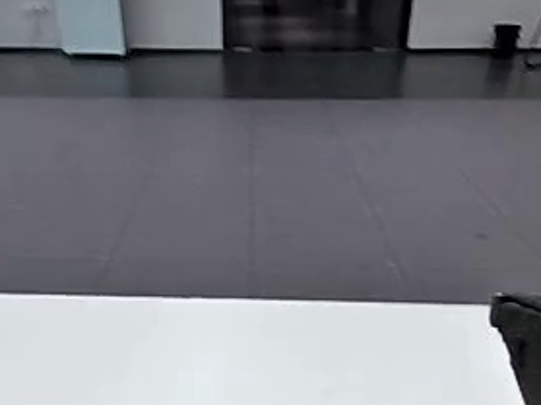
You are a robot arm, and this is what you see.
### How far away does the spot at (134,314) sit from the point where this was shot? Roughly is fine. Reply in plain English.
The spot at (134,314) lies at roughly 357 mm from the camera.

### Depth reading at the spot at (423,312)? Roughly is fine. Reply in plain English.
The depth of the spot at (423,312) is 372 mm.

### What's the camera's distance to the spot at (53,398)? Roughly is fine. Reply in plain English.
Measured from the camera, the spot at (53,398) is 289 mm away.

